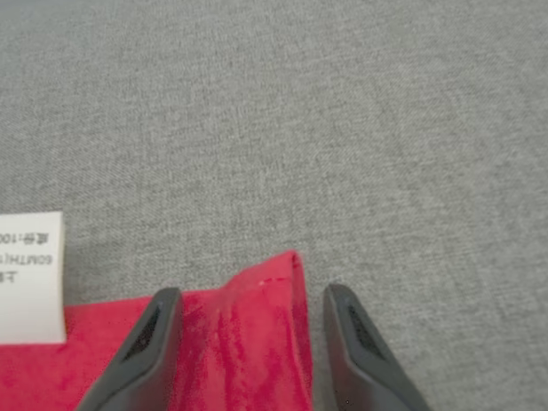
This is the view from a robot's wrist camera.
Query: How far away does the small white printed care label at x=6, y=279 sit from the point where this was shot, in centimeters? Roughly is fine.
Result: 10cm
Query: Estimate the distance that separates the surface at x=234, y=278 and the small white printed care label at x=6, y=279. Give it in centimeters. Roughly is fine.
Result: 5cm
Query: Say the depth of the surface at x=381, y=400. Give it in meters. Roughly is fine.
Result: 0.07m
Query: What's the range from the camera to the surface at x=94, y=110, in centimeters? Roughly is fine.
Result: 16cm
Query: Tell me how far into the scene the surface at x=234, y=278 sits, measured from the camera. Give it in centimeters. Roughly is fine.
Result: 11cm
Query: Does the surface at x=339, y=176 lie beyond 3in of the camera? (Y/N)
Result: Y
